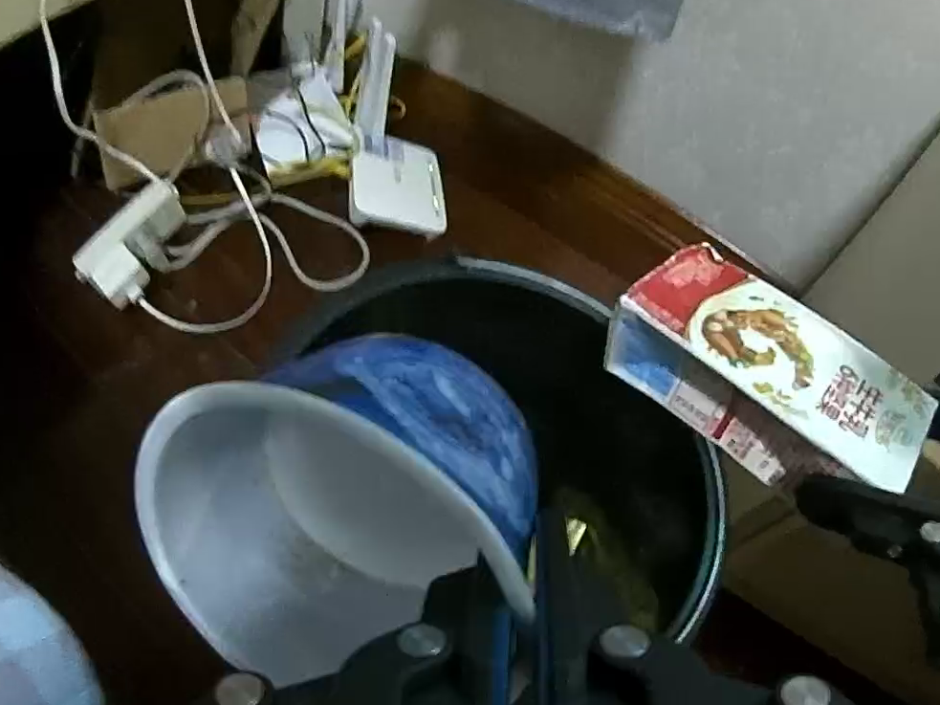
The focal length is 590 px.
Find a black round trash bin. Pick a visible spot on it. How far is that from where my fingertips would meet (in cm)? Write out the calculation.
Where the fingertips would meet: pixel (520, 529), depth ≈ 13.1 cm
Black round trash bin: pixel (610, 449), depth ≈ 38.7 cm
Forward = object depth − fingertip depth = 38.7 − 13.1 = 25.6 cm
Right of the fingertips ≈ 5.9 cm
Down from the fingertips ≈ 1.3 cm
Distance = √(forward² + right² + down²) = √(25.6² + 5.9² + 1.3²) = 26.3 cm
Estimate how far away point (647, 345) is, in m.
0.186
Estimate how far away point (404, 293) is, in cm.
31.0
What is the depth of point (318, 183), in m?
0.648
